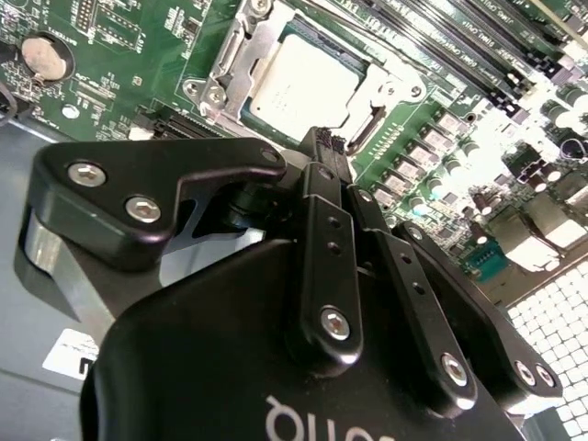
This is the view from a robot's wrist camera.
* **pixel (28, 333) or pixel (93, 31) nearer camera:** pixel (28, 333)
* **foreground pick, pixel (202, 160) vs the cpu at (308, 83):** pixel (202, 160)
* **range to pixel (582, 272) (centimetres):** 18.6
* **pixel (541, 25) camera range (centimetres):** 15.5
